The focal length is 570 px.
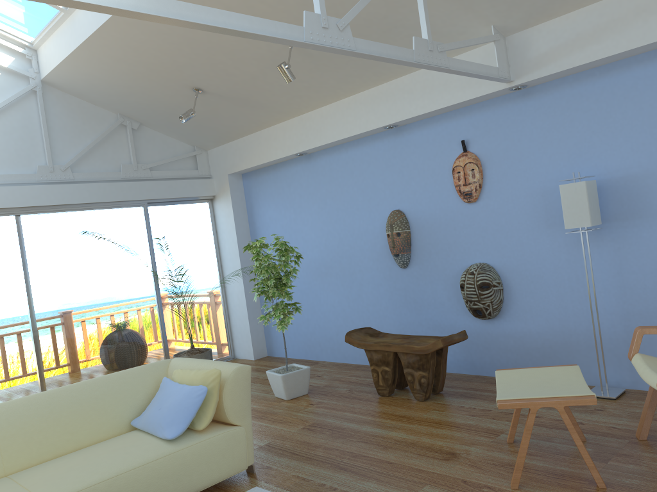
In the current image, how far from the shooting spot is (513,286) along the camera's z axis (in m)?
4.43

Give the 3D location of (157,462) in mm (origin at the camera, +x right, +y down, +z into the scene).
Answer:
(-865, 1098, 2877)

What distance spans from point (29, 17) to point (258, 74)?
217cm

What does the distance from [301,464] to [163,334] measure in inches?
133

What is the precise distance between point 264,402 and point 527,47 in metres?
3.44

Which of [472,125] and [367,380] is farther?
[367,380]

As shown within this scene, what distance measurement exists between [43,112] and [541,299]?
4917 mm

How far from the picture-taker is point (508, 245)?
4.42 m

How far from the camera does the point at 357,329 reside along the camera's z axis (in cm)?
488

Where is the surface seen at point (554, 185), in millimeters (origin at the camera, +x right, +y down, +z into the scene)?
(1632, -438, 4107)

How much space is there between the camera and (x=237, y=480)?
10.8ft

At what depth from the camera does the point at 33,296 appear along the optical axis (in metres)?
5.44

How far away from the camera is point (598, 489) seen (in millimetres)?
2617

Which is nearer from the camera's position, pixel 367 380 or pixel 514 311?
pixel 514 311

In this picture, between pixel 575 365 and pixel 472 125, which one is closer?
pixel 575 365

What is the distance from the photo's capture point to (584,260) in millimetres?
3806

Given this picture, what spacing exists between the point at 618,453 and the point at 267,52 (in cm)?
372

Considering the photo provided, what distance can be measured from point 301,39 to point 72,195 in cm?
392

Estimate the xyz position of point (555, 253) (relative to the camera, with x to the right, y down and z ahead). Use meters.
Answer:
(1.66, 0.05, 4.16)

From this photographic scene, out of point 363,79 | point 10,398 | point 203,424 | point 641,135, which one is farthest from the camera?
point 10,398

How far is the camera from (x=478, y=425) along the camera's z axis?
3624 millimetres

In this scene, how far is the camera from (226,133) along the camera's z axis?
6309 millimetres

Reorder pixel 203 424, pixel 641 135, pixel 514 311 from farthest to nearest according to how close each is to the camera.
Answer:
pixel 514 311 > pixel 641 135 > pixel 203 424
